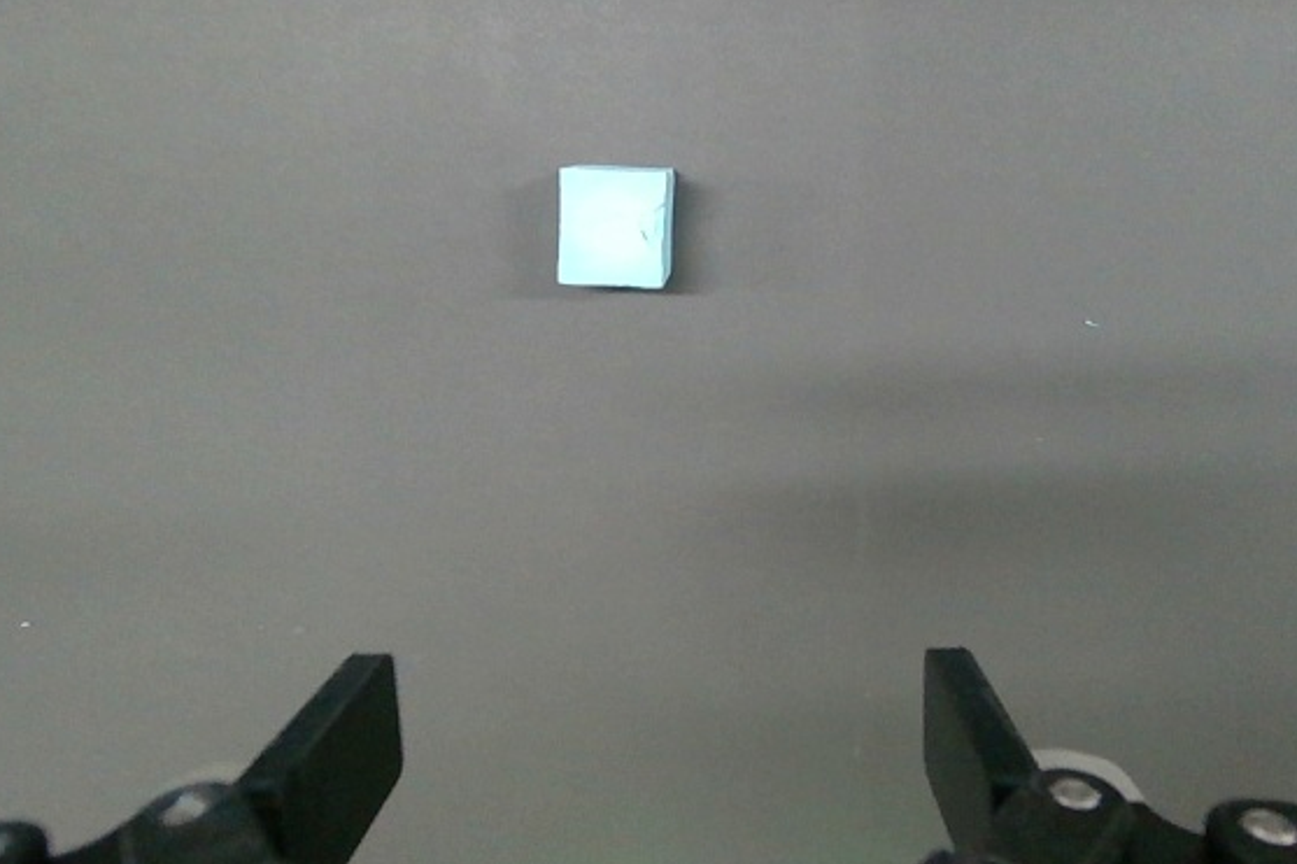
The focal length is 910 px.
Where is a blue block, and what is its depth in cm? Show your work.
Location: (613, 208)
Endpoints: (614, 284), (617, 166)
Span in pixels = √((617 − 614)² + (284 − 166)²) = 118 px
Real span ≈ 6.3 cm
Distance from the camera = focal length × real span / span in pixels = 910 × 6.3 / 118 = 48.6 cm
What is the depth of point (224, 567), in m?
0.588
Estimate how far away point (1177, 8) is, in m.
0.503
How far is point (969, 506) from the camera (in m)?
0.568
